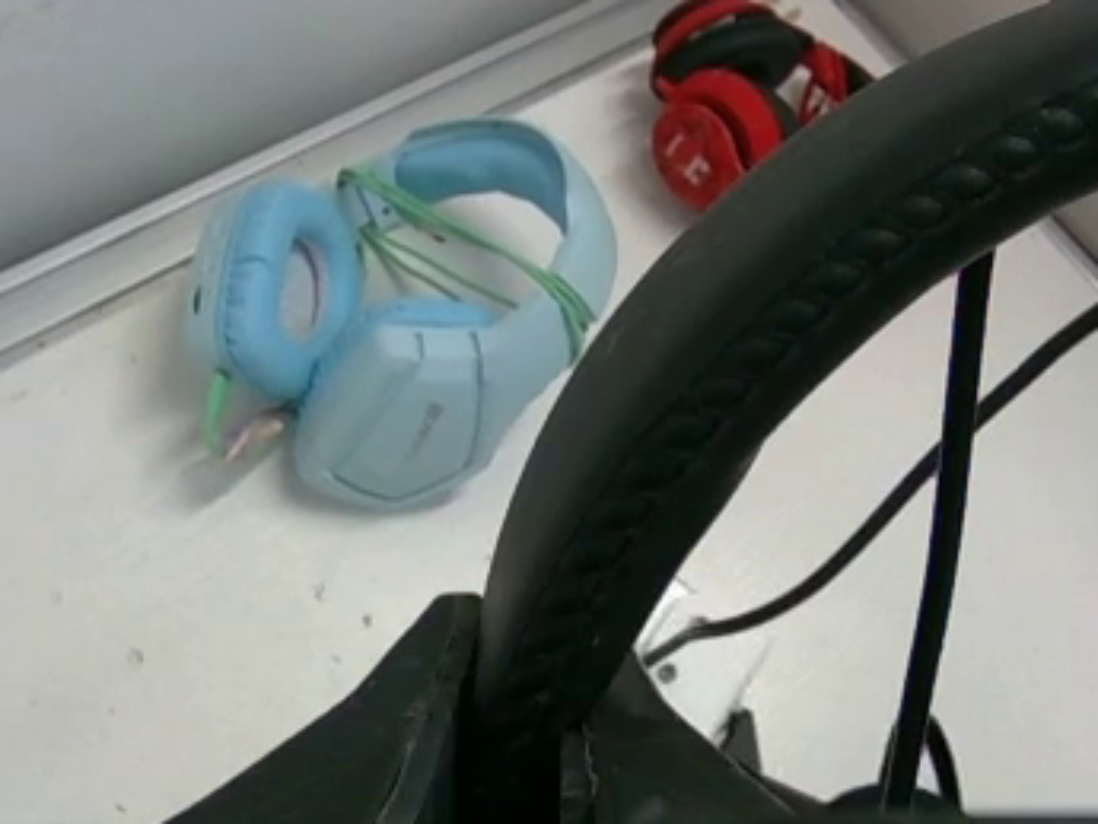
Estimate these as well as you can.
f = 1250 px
Prompt: If the light-blue headset were knocked directly away from the earcup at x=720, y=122, would it slide toward the right or left edge of the picture?
Response: Left

Prompt: Suppose the earcup got nudged directly toward the light-blue headset. Would it move to the right or left in the image?
Response: Left

